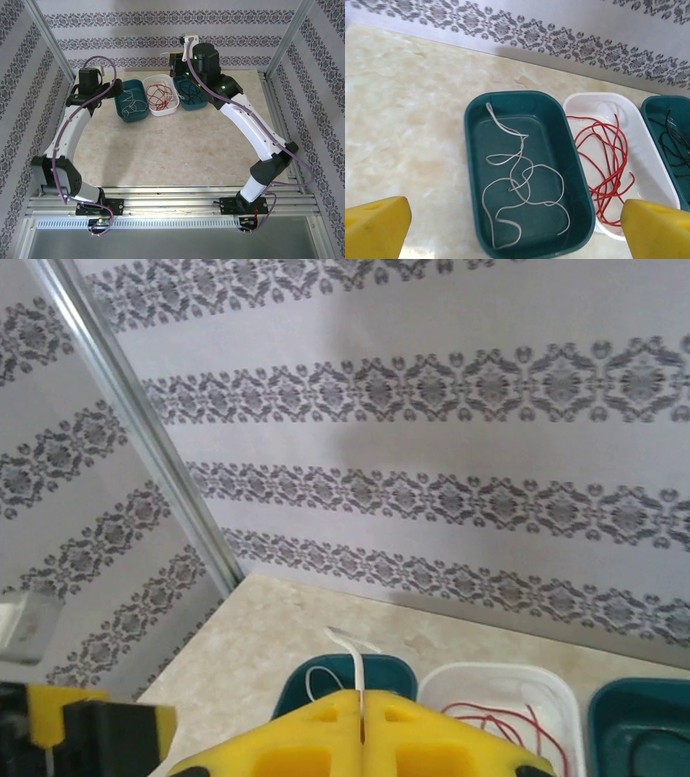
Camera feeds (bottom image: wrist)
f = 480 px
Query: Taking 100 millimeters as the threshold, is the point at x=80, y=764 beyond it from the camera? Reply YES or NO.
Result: YES
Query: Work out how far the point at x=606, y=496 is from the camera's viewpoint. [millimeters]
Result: The camera is 447 millimeters from the point at x=606, y=496.
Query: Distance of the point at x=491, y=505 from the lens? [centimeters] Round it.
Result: The point at x=491, y=505 sits about 52 centimeters away.
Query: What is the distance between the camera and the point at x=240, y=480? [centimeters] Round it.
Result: Its depth is about 72 centimeters.
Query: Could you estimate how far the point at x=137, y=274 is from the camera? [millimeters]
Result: The camera is 570 millimeters from the point at x=137, y=274.
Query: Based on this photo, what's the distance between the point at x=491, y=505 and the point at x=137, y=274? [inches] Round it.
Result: That's roughly 19 inches.
